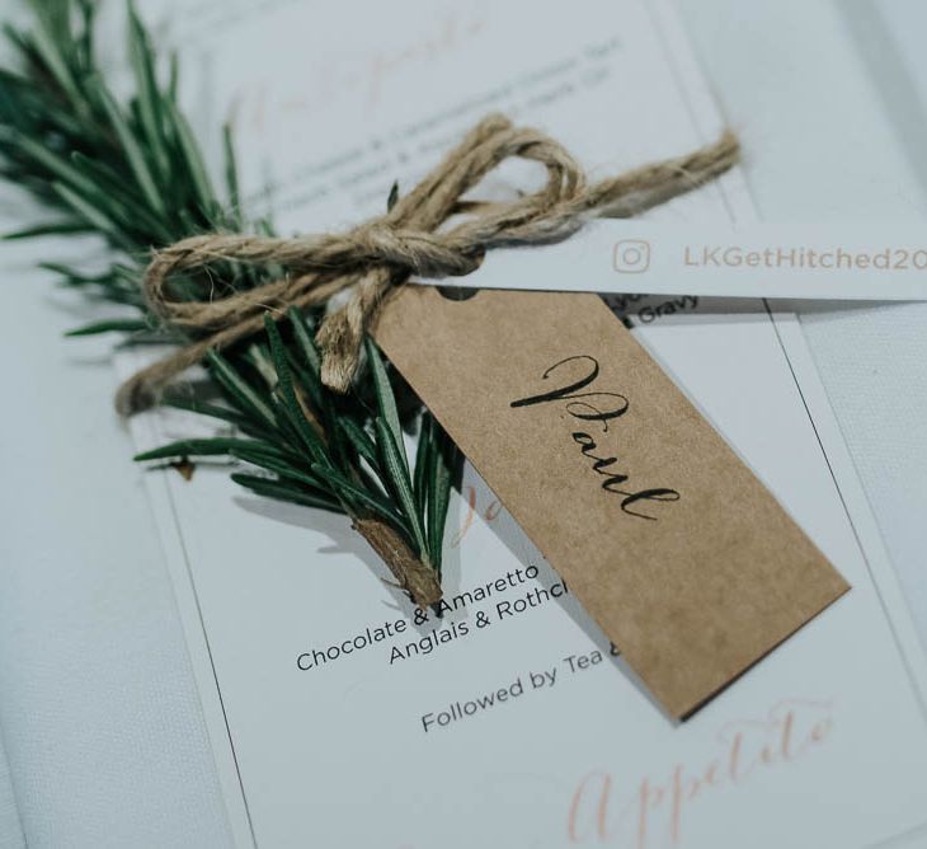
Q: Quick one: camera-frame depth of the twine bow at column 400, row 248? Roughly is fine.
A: Somewhere near 8 inches.
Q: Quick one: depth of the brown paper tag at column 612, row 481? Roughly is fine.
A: Somewhere near 8 inches.
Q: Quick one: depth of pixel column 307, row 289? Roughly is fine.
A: Somewhere near 8 inches.
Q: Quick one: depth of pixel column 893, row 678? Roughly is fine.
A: Somewhere near 8 inches.
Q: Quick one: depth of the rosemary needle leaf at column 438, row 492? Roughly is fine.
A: Somewhere near 8 inches.
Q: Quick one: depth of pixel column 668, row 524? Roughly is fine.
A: Somewhere near 8 inches.
